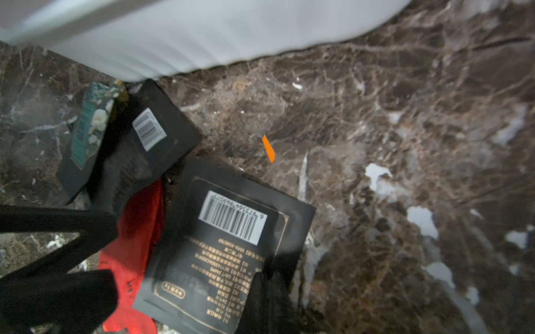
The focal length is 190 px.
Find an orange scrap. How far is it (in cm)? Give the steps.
Pixel: (268, 149)
Edges: (263, 135), (274, 161)
Apparent size = √((274 - 263)² + (161 - 135)²) = 28 px
Actual size ≈ 1.5 cm
Distance = focal length × actual size / apparent size = 190 × 1.5 / 28 = 10.2 cm
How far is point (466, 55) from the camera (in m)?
0.077
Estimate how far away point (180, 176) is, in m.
0.128
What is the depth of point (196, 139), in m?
0.124
